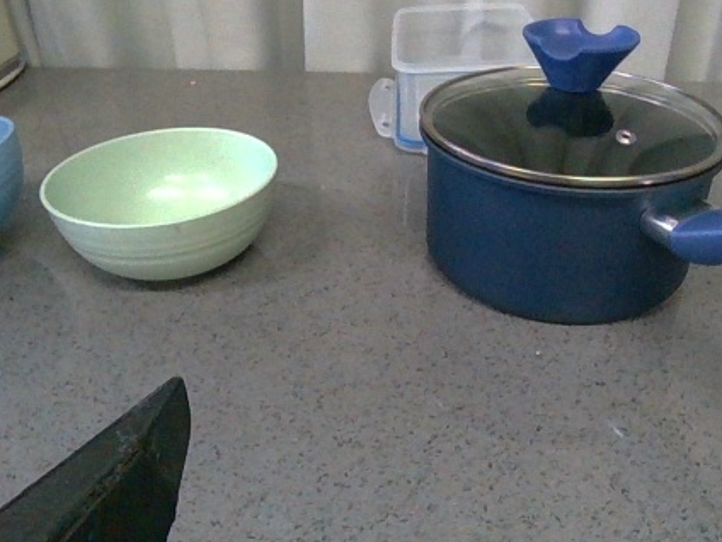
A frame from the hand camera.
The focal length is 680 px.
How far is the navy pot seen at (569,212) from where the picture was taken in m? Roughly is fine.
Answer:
0.32
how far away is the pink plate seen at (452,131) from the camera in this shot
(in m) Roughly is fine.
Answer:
not found
